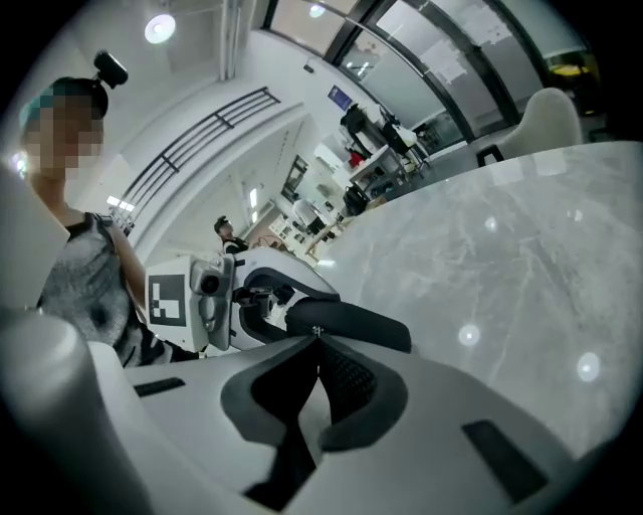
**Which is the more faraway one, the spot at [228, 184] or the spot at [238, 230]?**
spot at [238, 230]

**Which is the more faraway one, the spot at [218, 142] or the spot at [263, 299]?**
spot at [218, 142]

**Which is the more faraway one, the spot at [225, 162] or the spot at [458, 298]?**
spot at [225, 162]

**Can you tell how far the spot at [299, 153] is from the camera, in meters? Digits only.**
3.52

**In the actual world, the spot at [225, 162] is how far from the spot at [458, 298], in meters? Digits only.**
2.89

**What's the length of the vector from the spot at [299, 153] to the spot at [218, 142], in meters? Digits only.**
2.29

